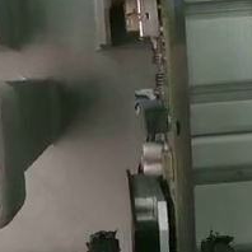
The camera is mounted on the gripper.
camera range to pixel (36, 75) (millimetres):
235
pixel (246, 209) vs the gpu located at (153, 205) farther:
pixel (246, 209)
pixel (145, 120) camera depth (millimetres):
168
